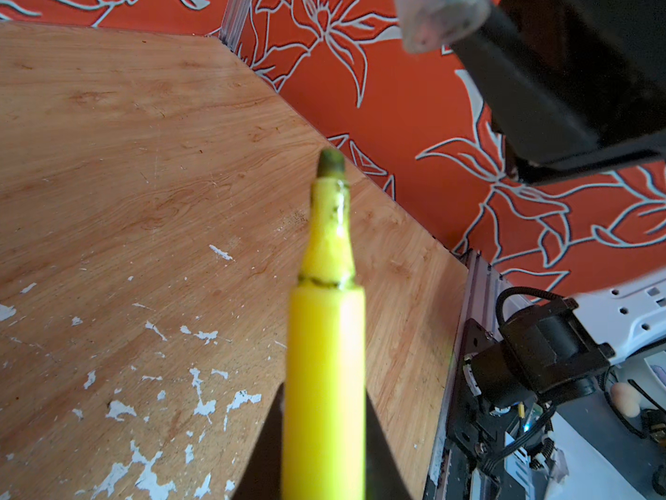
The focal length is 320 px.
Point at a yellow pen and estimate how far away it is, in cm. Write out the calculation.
Position in the image: (323, 415)
Opposite edges: (288, 329), (364, 329)
Size in pixels = 364 − 288 = 76 px
True size ≈ 1.4 cm
Depth = focal length × true size / size in pixels = 320 × 1.4 / 76 = 5.9 cm
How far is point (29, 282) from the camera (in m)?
0.245
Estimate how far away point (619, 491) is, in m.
0.421
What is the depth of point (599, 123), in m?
0.082
